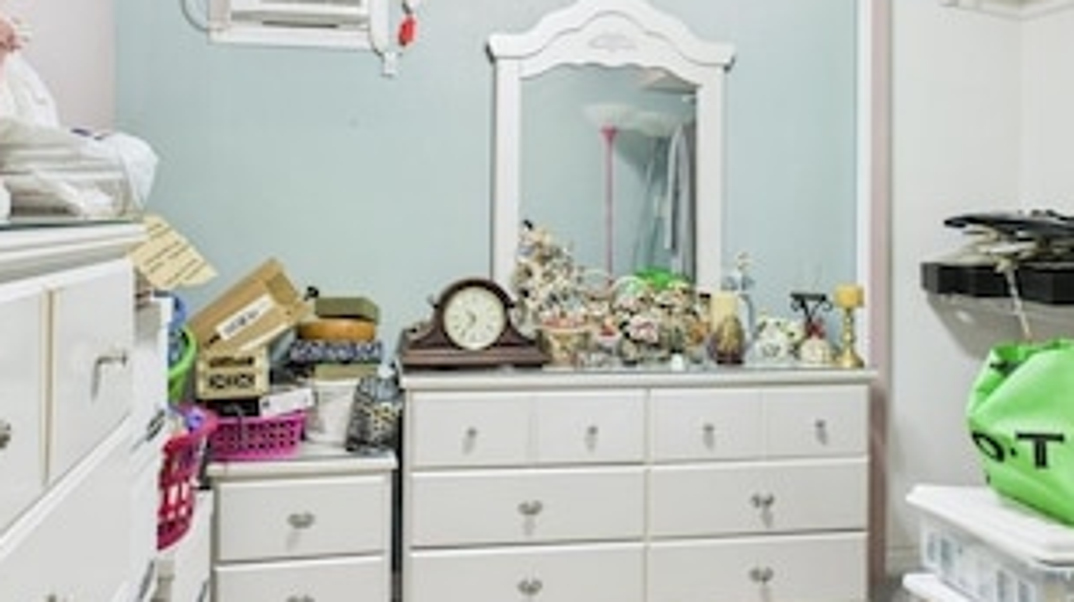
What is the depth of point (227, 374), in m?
2.383
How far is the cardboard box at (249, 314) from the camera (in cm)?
245.3
